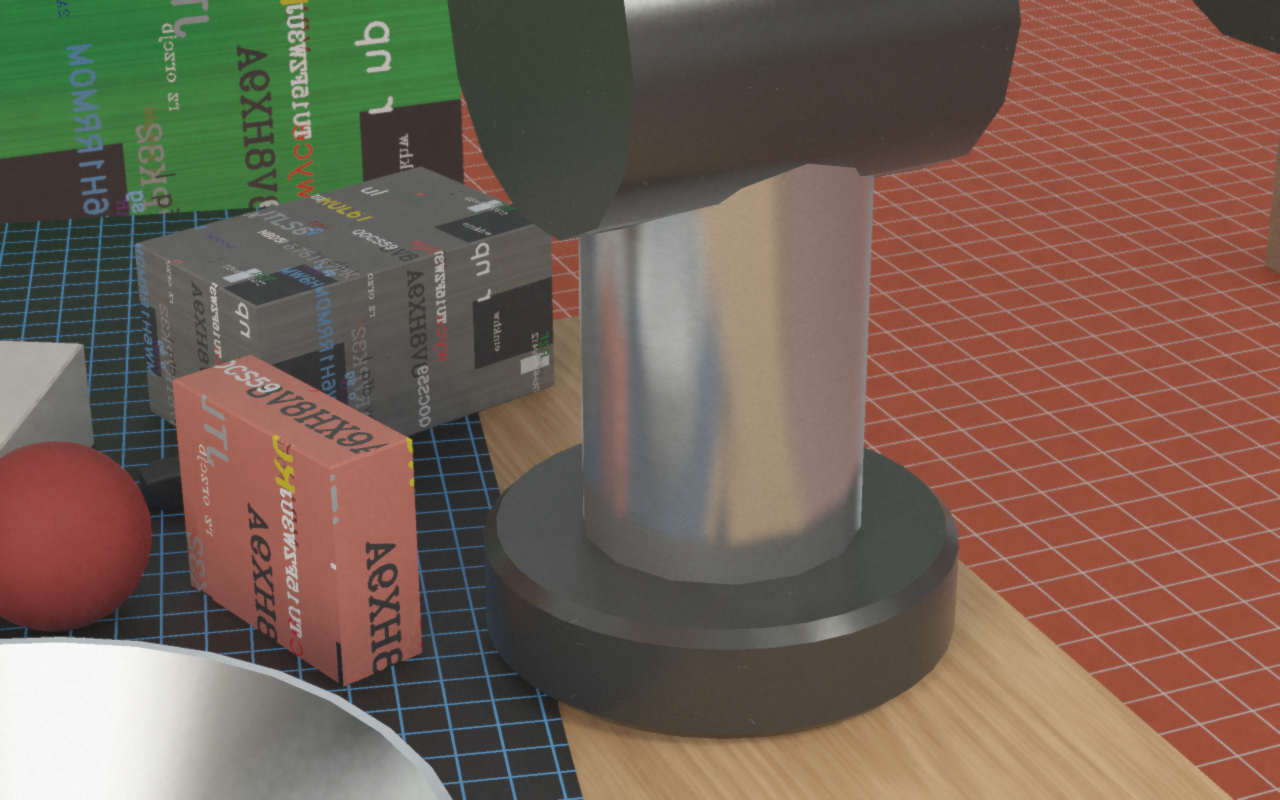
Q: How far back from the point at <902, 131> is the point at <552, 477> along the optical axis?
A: about 103 mm
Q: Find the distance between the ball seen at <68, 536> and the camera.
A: about 703 mm
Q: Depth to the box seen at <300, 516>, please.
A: about 694 mm
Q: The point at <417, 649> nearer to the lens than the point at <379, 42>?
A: yes
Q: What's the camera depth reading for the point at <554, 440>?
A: about 856 mm
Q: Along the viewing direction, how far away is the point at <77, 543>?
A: about 704 mm
